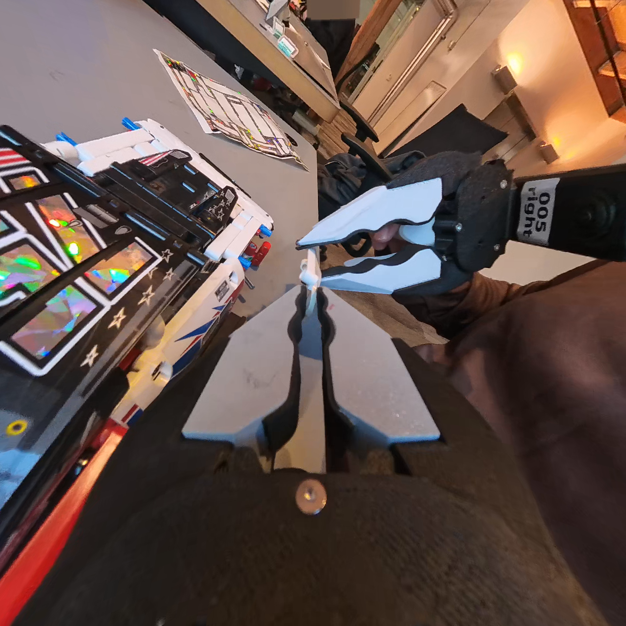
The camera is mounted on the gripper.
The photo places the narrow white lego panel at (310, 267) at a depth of 14.2 centimeters.
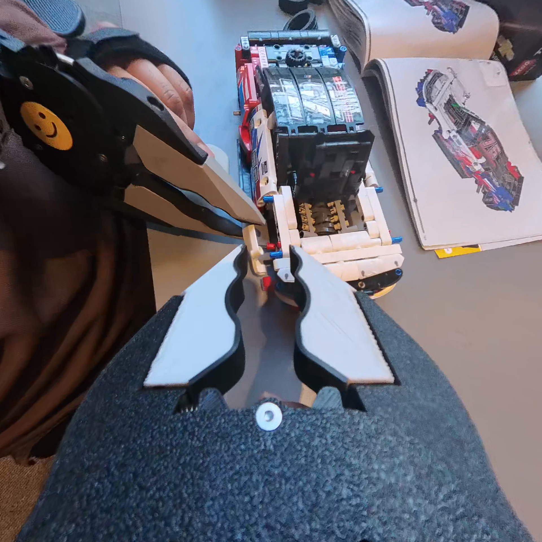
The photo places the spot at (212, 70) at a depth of 28.5 centimeters.
